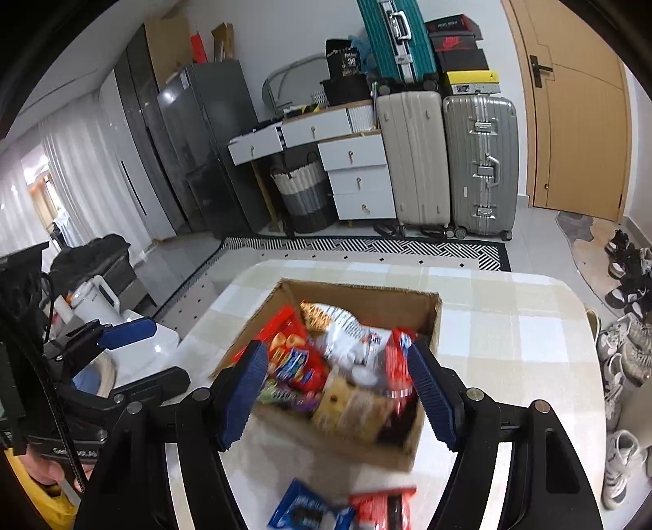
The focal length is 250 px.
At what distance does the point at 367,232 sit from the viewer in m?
1.537

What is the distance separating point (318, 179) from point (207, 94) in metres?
1.069

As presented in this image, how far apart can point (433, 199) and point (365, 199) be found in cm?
39.7

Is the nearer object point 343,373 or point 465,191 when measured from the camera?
point 343,373

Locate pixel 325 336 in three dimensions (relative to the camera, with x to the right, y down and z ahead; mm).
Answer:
(-12, 53, 242)

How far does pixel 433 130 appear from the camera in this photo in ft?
3.161

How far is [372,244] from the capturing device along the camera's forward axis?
142.4 cm

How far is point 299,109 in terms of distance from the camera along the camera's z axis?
1.247 metres

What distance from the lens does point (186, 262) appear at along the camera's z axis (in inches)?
77.98

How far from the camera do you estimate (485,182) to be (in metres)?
0.998

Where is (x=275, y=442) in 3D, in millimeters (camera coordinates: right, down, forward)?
(-76, 197, 254)

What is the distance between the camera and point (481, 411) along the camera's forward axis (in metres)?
0.062

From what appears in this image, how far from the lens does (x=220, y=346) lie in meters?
0.408

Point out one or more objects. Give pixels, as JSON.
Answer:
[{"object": "red pack", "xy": [383, 508]}]

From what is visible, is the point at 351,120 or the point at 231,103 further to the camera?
the point at 231,103

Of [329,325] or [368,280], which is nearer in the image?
[329,325]

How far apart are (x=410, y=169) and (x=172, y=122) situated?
182.7 centimetres

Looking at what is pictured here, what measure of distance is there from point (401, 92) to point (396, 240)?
0.828 metres
